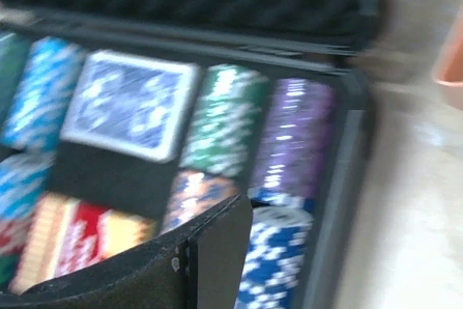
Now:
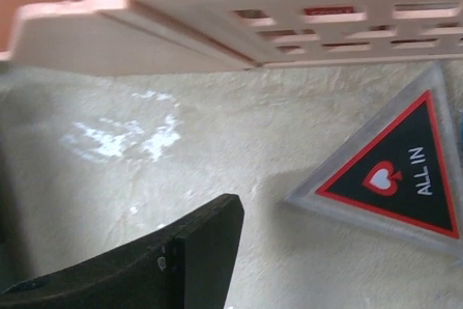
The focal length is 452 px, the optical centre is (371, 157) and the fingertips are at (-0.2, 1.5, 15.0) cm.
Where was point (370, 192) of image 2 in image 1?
out of view
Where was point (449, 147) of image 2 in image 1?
out of view
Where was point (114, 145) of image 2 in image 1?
[437, 140]
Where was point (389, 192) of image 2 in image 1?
out of view
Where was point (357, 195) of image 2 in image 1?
out of view
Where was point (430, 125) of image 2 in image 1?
out of view
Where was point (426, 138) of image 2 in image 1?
out of view
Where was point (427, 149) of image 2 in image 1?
out of view
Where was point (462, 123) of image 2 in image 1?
out of view
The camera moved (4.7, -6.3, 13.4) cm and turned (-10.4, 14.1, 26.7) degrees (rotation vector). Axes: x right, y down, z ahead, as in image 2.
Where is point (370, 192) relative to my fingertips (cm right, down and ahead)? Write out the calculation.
Match in image 1: out of view, so can't triangulate
Estimated depth ≈ 15.7 cm
Right of the camera = (x - centre x) * depth / focal length = (370 - 371) * 15.7 / 452 = 0.0 cm
Down from the camera = (y - centre y) * depth / focal length = (192 - 157) * 15.7 / 452 = 1.2 cm
From the fingertips = (right, down, depth) - fingertips = (0.0, 1.2, 15.7) - (-0.2, 1.5, 15.0) = (0.2, -0.3, 0.7) cm
Between the fingers? maybe
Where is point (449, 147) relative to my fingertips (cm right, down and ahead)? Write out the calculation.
Match in image 1: out of view, so can't triangulate
Estimated depth ≈ 15.6 cm
Right of the camera = (x - centre x) * depth / focal length = (449 - 371) * 15.6 / 452 = 2.7 cm
Down from the camera = (y - centre y) * depth / focal length = (147 - 157) * 15.6 / 452 = -0.3 cm
From the fingertips = (right, down, depth) - fingertips = (2.7, -0.3, 15.6) - (-0.2, 1.5, 15.0) = (2.9, -1.8, 0.6) cm
Between the fingers? no
